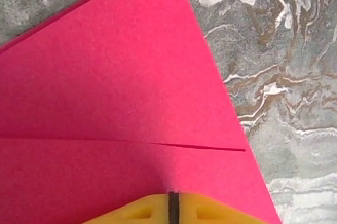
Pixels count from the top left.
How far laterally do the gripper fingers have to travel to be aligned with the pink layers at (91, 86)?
Left by 1.5 cm.

